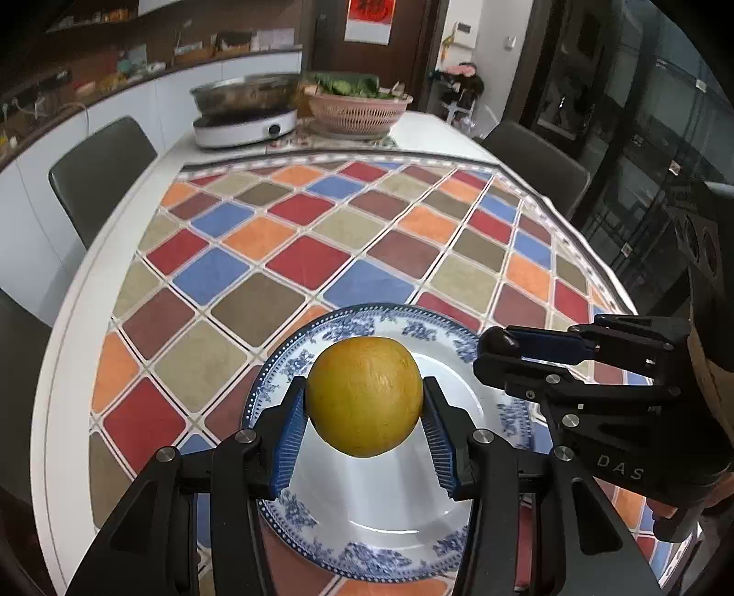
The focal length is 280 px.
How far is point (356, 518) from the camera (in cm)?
14.5
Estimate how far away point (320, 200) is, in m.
0.36
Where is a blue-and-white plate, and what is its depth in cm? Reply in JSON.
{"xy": [378, 518], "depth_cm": 14.7}
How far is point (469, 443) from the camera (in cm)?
7.3
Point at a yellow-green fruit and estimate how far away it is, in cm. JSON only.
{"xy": [363, 385], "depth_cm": 9.2}
